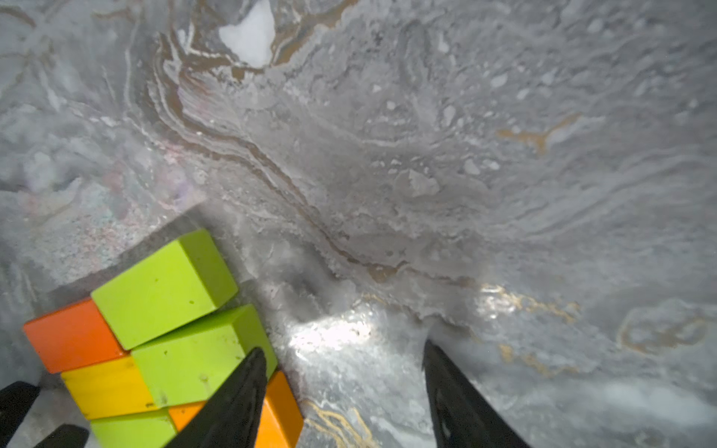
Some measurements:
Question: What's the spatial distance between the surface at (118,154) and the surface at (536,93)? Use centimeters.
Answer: 16.0 centimetres.

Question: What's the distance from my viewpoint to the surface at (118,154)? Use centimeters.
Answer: 11.0 centimetres.

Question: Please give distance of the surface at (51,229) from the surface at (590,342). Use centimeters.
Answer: 23.8 centimetres.

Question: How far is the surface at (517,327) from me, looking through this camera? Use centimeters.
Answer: 8.9 centimetres.

